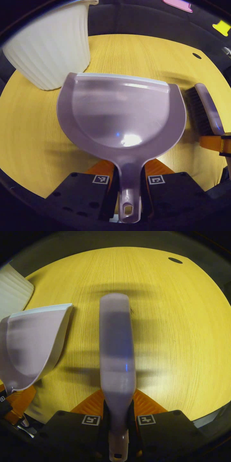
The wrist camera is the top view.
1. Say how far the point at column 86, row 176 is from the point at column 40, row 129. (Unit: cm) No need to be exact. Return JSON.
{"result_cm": 11}
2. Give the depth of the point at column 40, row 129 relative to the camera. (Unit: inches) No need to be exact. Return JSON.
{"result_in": 5}
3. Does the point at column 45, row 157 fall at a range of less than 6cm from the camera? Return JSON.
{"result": false}
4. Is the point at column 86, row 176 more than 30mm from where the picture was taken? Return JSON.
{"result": true}
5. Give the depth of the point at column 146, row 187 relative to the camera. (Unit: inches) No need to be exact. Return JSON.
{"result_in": 2}
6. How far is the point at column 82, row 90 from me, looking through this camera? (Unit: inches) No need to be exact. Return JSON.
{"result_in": 5}
